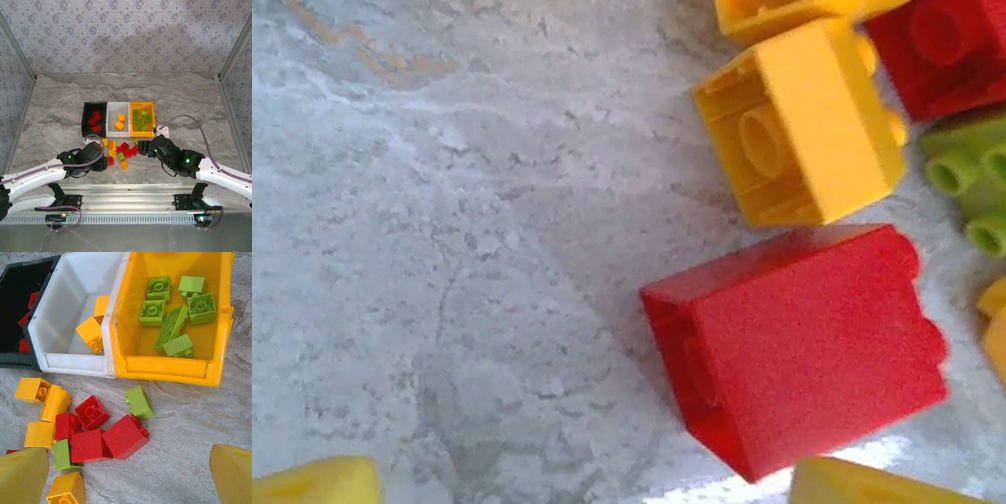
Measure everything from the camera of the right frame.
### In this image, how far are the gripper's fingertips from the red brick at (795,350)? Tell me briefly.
The distance from the fingertips to the red brick at (795,350) is 4.2 centimeters.

